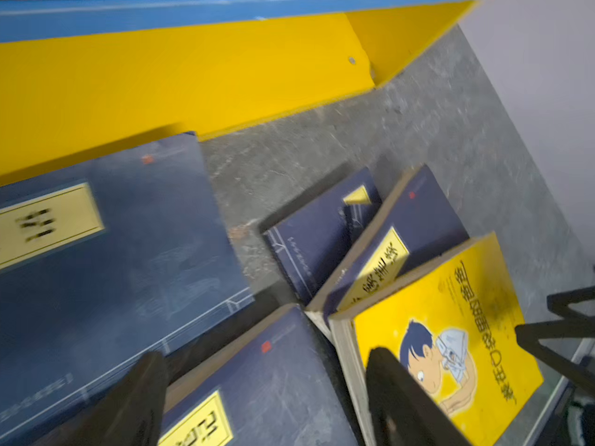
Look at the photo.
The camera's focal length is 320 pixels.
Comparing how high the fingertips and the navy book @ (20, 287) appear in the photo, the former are lower.
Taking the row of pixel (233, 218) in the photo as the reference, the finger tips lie below it.
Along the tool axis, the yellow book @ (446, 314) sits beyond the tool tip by 4.8 in.
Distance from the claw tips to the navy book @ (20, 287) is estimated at 6.3 in.
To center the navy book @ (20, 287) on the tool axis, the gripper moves 5.4 in to the left and 1.5 in down.
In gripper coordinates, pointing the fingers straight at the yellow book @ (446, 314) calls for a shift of 6.0 in to the right and 4.3 in down.
